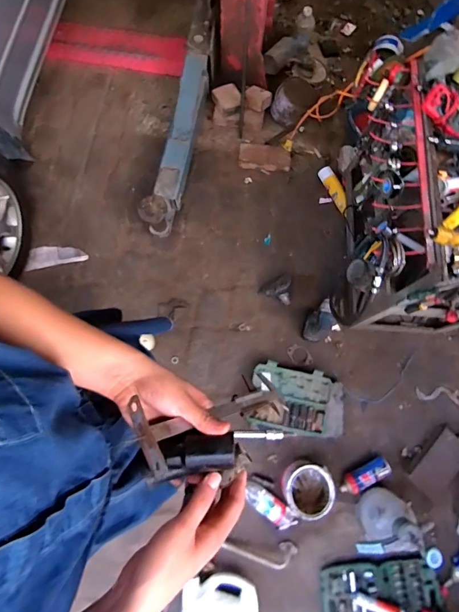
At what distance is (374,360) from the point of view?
1.47 meters

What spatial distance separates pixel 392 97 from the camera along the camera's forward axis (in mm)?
970

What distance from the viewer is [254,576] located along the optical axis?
1.27 metres

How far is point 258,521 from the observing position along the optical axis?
1.35 m

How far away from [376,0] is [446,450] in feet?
7.60

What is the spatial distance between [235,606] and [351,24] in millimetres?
2542

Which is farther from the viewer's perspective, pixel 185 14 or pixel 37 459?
pixel 185 14

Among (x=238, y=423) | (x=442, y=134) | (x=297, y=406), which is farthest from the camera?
(x=297, y=406)

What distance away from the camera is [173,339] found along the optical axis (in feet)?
4.91

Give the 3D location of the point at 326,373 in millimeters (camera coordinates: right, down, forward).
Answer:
(376, 250, 1454)

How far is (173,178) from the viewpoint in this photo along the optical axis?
1.48 meters

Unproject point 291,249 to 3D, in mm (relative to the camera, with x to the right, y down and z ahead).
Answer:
(269, -250, 1578)

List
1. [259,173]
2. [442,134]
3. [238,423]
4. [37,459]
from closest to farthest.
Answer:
[37,459], [238,423], [442,134], [259,173]

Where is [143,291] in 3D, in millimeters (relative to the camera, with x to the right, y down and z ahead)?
(-331, -69, 1524)

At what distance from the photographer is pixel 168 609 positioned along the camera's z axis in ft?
4.07

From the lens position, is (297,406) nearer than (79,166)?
Yes

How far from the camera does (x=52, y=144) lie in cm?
168.2

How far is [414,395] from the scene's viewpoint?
4.666ft

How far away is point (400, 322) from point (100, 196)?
1344 millimetres

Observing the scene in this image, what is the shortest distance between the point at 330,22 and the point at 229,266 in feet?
4.75

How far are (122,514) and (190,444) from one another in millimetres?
291

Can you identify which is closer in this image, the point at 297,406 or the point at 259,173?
the point at 297,406

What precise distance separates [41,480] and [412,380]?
1.42m
